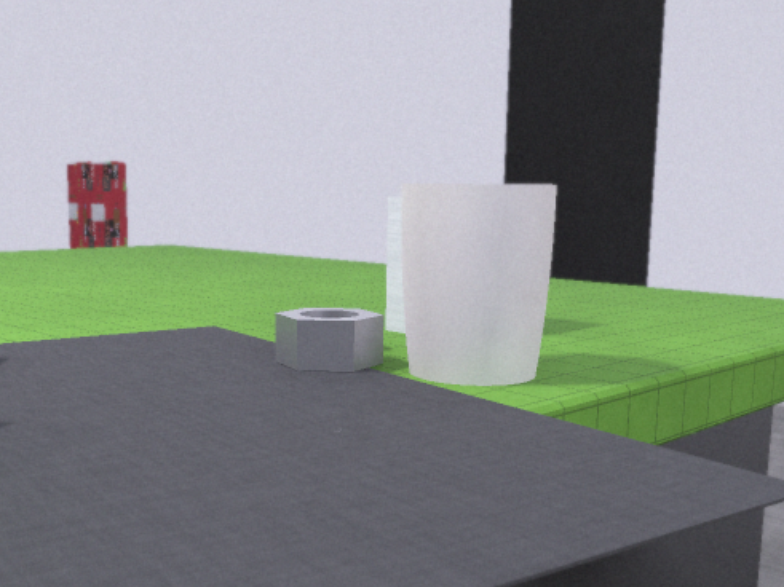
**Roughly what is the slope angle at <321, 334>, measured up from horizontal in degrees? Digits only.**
90

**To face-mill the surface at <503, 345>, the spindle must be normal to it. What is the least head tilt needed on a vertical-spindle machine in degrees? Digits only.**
84

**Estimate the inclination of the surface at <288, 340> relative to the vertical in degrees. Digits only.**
0

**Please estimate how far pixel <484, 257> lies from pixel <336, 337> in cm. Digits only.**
6.7

